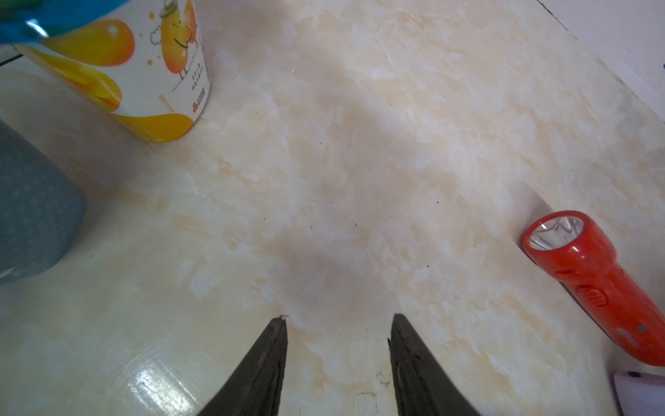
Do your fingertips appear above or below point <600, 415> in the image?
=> Above.
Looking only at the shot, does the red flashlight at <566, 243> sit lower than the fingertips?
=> No.
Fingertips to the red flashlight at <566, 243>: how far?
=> 6.7 inches.
